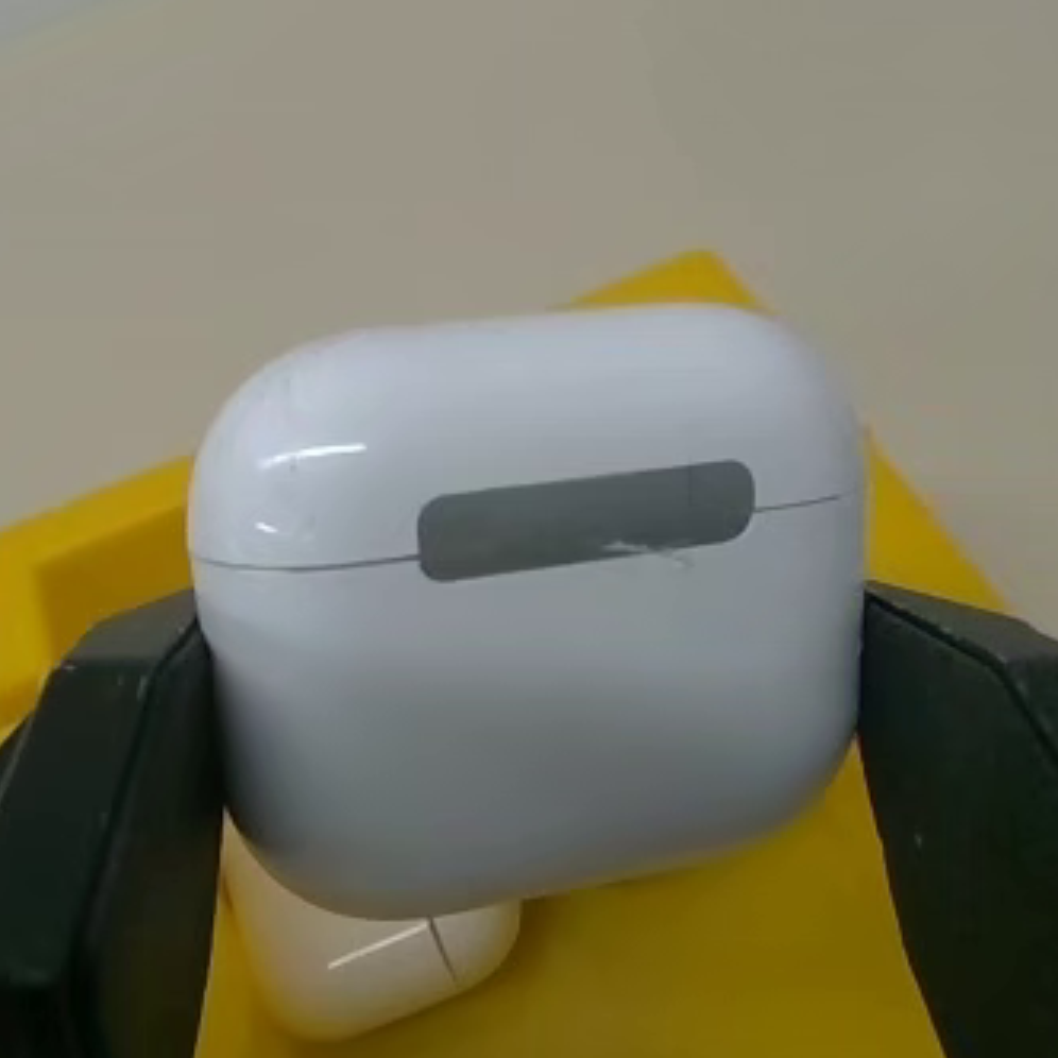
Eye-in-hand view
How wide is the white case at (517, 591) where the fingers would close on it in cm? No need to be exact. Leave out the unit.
5
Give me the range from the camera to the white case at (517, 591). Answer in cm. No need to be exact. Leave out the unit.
8
